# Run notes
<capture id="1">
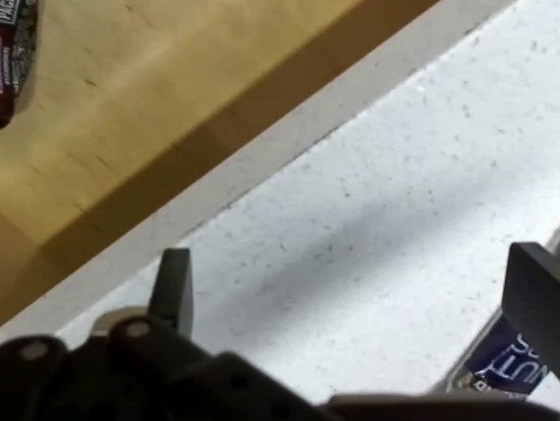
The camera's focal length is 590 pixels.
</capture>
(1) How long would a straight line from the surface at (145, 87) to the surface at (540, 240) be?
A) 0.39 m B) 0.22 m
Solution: B)
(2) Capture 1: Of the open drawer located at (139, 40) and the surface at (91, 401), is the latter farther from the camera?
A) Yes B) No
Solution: B)
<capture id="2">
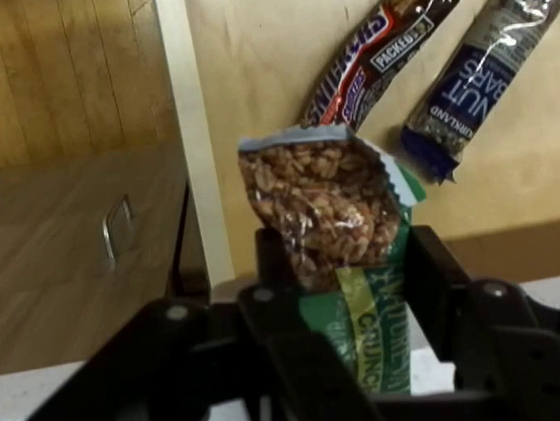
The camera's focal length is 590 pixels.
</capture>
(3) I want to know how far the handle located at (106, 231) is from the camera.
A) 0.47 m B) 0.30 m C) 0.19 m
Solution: A)
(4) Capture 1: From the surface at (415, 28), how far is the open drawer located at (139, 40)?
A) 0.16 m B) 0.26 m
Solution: A)
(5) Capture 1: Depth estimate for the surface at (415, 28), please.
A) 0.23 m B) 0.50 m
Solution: A)
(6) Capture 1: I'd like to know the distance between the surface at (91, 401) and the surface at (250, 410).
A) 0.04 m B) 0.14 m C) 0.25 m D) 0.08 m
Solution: A)
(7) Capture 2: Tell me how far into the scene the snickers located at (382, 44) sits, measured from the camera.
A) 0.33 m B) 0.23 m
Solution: A)
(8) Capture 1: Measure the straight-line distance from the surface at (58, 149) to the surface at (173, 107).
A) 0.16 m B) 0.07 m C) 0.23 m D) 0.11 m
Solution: B)
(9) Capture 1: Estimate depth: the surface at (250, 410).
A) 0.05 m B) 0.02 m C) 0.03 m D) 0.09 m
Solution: D)
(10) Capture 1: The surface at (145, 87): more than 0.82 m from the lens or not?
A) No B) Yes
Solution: A)
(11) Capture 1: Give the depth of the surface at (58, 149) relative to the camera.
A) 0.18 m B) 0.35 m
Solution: B)
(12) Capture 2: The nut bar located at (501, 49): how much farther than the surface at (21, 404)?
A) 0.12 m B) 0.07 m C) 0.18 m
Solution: A)
